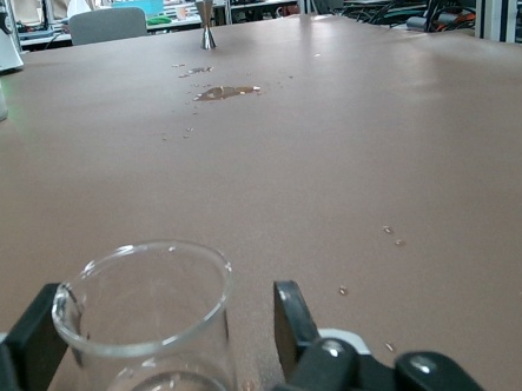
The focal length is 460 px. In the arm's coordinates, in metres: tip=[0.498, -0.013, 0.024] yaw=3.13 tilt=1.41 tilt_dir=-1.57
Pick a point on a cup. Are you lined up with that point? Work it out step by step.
Cup: at (143, 316)
Where the gripper would land if lowered straight down: (183, 370)
Gap right in the picture ≈ -0.014 m
Gap up in the picture ≈ 0.012 m
Picture right, in the arm's axes = (cos(yaw), sin(yaw)) = (cos(3.13), sin(3.13)) = (-1.000, 0.012)
Picture up, in the arm's axes = (-sin(yaw), cos(yaw)) = (-0.012, -1.000)
Move = gap right × picture right + gap up × picture up = -0.014 × (-1.000, 0.012) + 0.012 × (-0.012, -1.000) = (0.014, -0.012) m
Target = tip + move = (0.498, -0.013) + (0.014, -0.012) = (0.512, -0.025) m
Length of the move = √(0.014² + (-0.012)²) = 0.018 m
Lined up (within 0.02 m)? 0.018 < 0.02, so yes
